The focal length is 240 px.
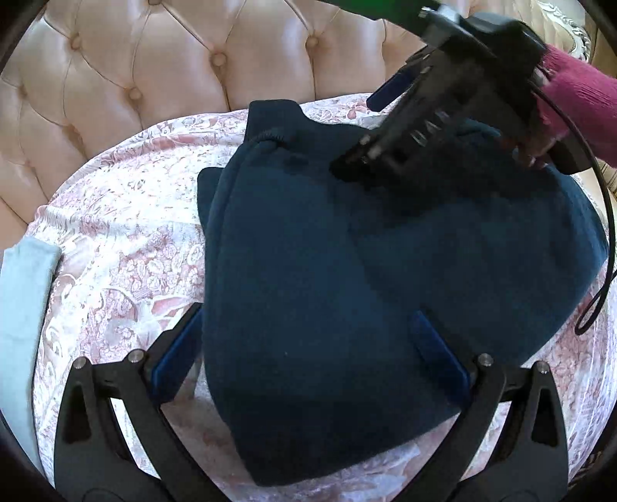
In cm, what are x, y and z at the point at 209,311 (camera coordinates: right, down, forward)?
(-5.0, 3.3, 10.5)

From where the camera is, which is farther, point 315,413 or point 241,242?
point 241,242

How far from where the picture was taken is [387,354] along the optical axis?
109 mm

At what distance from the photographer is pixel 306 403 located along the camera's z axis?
0.092 meters

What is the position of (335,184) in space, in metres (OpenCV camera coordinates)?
(0.016, -0.040, 0.155)

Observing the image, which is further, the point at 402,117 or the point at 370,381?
the point at 370,381

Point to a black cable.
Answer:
[611,226]

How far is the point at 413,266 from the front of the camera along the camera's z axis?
0.452ft

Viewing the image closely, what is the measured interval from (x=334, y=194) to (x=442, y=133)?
0.085 m

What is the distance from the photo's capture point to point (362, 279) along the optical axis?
13.2 centimetres

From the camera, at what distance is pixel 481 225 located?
0.503 ft

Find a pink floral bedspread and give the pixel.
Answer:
[127, 239]

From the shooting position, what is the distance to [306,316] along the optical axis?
11.4 cm

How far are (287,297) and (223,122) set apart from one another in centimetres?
22.1

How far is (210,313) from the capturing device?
0.342ft

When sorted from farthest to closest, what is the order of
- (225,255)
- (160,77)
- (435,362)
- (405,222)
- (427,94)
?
(160,77) > (405,222) > (225,255) > (435,362) > (427,94)

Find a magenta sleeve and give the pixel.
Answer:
[579,97]

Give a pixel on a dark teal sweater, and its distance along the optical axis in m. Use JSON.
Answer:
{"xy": [328, 270], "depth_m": 0.128}

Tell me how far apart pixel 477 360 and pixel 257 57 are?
34.9 centimetres

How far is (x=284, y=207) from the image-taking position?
13.7cm

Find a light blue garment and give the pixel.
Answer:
(23, 290)

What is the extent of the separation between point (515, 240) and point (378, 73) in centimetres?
31.7
